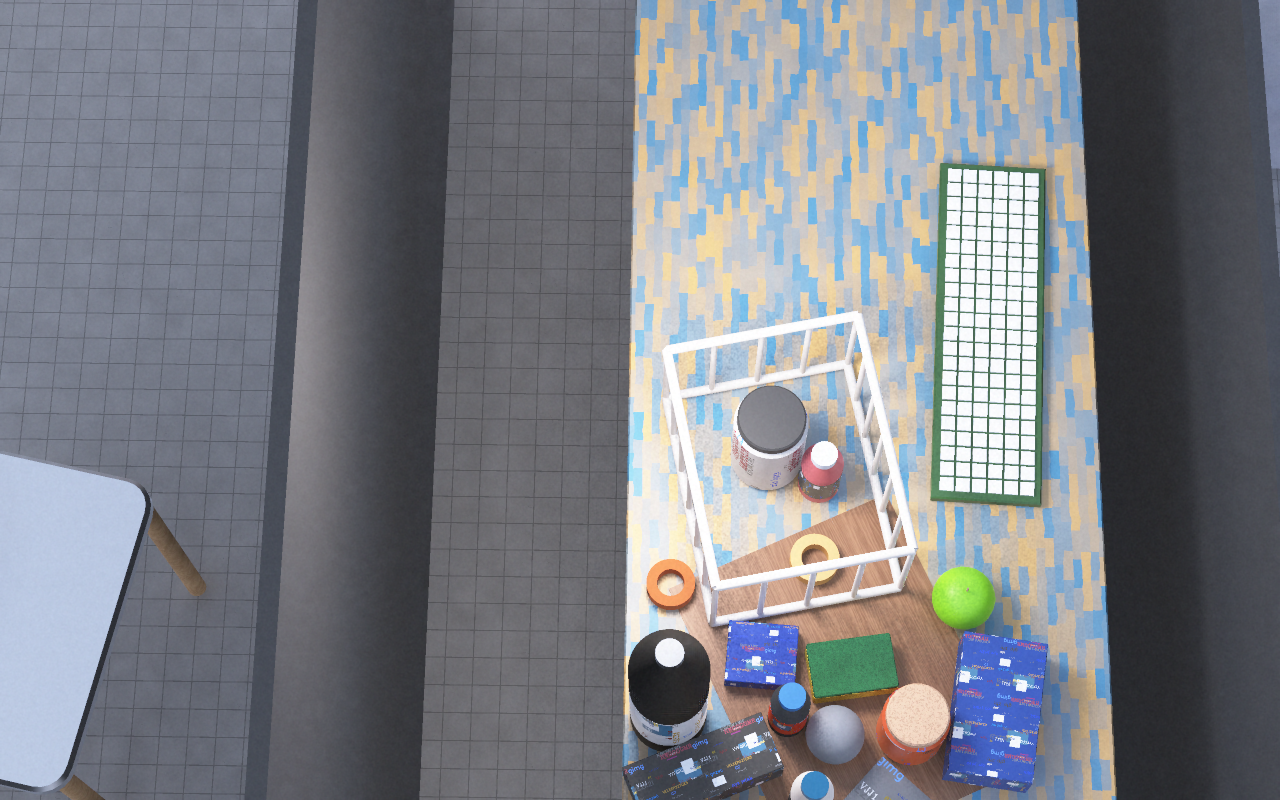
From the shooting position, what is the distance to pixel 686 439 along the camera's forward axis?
2.73 m

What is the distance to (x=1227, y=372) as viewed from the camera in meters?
2.87

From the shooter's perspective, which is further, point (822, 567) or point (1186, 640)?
point (1186, 640)

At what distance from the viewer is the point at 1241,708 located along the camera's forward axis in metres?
2.78

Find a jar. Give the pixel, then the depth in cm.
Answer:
(913, 724), 269.7 cm

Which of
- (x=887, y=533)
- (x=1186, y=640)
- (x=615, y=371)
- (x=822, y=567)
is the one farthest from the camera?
(x=615, y=371)

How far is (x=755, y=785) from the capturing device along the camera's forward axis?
9.102 feet

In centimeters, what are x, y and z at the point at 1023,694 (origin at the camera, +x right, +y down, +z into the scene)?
(43.2, 33.2, 275.2)

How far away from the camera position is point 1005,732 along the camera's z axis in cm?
273.8

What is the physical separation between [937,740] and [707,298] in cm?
62.5

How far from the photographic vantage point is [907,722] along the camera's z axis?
8.851 ft

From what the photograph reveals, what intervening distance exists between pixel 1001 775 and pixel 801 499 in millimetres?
405

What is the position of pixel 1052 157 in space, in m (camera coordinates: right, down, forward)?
(0.513, -0.301, 3.035)

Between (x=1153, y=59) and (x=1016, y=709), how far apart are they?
40.80 inches

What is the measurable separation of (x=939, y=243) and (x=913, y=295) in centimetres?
7.2

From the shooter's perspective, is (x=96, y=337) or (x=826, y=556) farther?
(x=96, y=337)

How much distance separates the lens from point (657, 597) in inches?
111.56

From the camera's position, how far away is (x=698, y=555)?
9.371 ft
